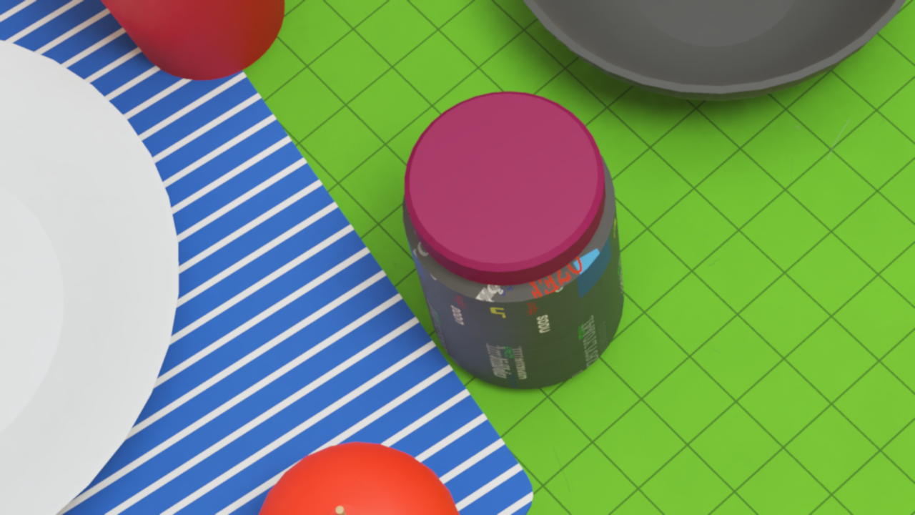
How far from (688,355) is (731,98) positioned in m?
0.092

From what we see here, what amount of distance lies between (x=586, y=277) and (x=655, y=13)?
0.162 metres

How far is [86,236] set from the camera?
82.4cm

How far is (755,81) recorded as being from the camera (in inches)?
31.93

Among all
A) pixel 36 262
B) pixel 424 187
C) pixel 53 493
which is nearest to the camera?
pixel 424 187

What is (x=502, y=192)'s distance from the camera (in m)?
0.708

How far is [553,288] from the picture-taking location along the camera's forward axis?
2.341 feet

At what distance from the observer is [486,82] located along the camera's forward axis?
84.5 centimetres

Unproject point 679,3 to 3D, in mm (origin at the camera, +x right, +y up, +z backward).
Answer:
(85, 97, -846)

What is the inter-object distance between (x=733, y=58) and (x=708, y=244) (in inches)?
2.96

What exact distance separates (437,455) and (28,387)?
15.2 centimetres

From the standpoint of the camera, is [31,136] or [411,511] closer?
[411,511]

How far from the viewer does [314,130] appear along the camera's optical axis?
844mm

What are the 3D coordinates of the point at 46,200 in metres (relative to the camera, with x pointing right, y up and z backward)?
(-0.155, 0.021, -0.835)

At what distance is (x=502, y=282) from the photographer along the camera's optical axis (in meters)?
0.707

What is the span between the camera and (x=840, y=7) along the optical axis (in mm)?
828

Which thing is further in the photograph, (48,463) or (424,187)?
(48,463)
